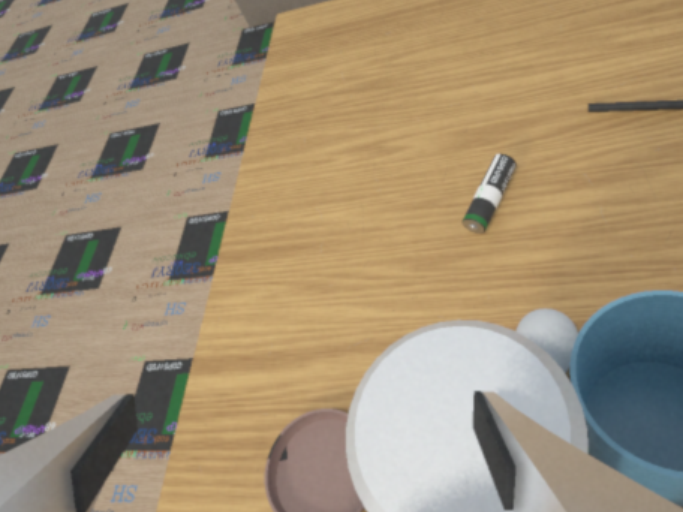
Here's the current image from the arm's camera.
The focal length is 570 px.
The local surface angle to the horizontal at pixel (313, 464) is 0 deg.
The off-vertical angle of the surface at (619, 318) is 2 deg.
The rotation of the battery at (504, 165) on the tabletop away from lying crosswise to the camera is 60 deg.
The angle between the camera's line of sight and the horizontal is 52 deg.
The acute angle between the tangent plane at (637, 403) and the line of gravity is 90 deg.
